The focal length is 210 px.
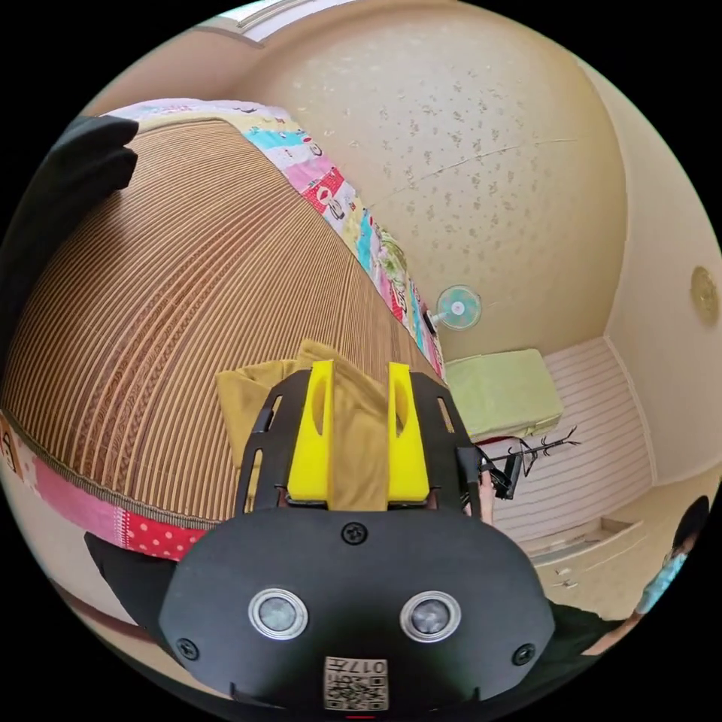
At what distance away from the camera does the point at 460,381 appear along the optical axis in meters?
2.28

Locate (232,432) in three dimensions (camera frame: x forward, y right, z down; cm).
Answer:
(20.6, -14.7, 7.3)

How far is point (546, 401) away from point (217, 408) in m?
2.66

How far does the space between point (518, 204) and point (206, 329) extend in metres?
1.83

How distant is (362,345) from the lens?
1.906 ft

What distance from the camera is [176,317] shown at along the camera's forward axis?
0.19 metres

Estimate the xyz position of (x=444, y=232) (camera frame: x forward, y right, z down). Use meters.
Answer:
(1.231, 0.570, -0.940)

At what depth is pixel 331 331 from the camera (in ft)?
1.52

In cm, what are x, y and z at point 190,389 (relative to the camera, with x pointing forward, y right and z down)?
(18.6, -18.7, 2.3)

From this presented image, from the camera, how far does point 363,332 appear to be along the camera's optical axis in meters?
0.62

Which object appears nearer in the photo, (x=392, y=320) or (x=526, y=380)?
(x=392, y=320)

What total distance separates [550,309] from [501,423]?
4.316 feet

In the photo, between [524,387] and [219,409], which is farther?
[524,387]

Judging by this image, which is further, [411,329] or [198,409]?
[411,329]

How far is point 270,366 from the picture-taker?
275 mm

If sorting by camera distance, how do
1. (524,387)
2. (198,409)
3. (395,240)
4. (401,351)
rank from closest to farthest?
(198,409) → (401,351) → (395,240) → (524,387)

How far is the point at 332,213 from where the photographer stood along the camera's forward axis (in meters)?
0.67

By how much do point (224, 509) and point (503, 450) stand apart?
268.1 cm

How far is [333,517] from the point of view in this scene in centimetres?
4.9

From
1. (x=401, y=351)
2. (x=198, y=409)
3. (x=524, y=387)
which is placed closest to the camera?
(x=198, y=409)

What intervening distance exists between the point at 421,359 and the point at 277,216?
0.91 m

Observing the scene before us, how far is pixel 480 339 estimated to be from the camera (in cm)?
210.9

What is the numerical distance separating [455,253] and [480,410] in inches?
61.66
